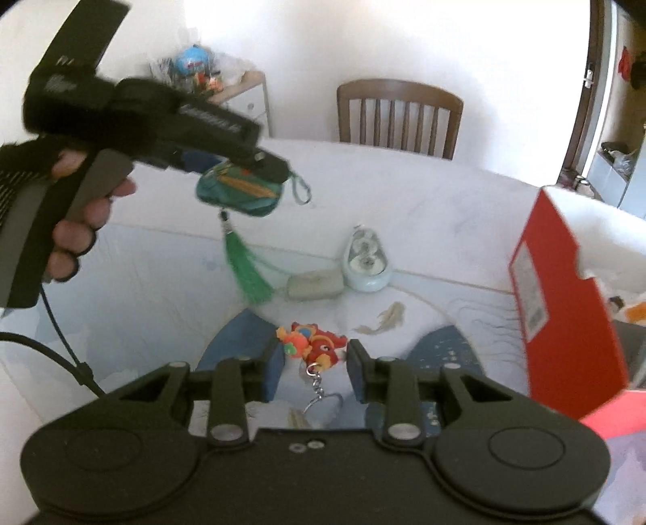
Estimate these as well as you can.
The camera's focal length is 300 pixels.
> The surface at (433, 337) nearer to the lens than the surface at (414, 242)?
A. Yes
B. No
A. Yes
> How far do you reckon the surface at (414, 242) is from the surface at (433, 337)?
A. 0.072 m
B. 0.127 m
B. 0.127 m
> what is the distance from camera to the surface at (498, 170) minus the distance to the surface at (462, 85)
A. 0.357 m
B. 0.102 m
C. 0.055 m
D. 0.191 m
D. 0.191 m
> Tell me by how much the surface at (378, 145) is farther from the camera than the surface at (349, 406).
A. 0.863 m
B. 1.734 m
A. 0.863 m
